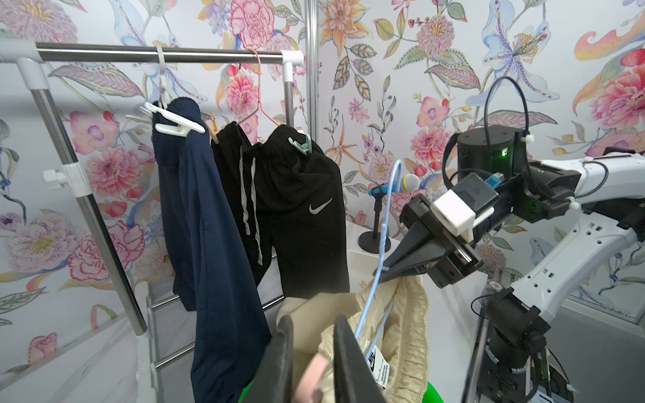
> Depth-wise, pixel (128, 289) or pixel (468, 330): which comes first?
pixel (128, 289)
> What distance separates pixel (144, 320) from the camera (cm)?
50.0 centimeters
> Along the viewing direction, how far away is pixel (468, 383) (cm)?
49.4 centimeters
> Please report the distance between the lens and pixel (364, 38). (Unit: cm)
80.4 centimeters
